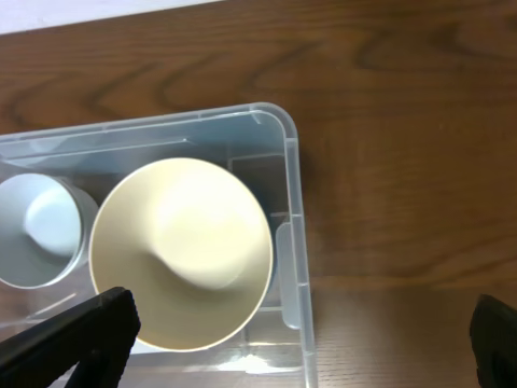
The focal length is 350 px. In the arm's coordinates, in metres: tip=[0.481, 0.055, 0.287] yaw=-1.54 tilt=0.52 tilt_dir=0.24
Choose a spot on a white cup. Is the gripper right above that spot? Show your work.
White cup: at (37, 215)
Where the gripper would land: (331, 246)
Error right in the image ≈ -0.343 m
Error up in the image ≈ 0.033 m
Image right, in the arm's axes = (cos(yaw), sin(yaw)) = (cos(-1.54), sin(-1.54)) = (0.031, -1.000)
Image up, in the arm's axes = (-sin(yaw), cos(yaw)) = (1.000, 0.031)
Move = error right × image right + error up × image up = -0.343 × (0.031, -1.000) + 0.033 × (1.000, 0.031) = (0.022, 0.344) m
Goal = tip + move = (0.481, 0.055) + (0.022, 0.344) = (0.503, 0.399) m
Length of the move = √(0.022² + 0.344²) = 0.345 m
Lined up (within 0.02 m)? 0.345 ≥ 0.02, so no
